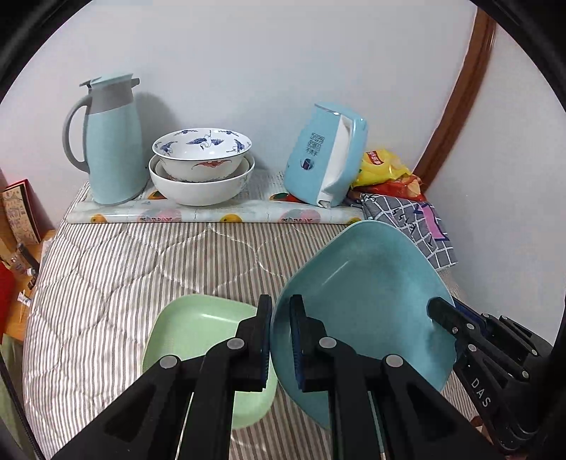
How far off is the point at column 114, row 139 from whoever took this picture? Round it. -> The camera is 25 cm from the point at column 114, row 139.
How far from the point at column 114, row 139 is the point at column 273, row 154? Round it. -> Somewhere around 36 cm.
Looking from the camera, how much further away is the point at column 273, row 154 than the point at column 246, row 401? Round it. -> 30 cm, approximately.
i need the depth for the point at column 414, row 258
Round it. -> Somewhere near 15 cm.
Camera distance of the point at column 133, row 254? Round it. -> Roughly 28 cm from the viewpoint.
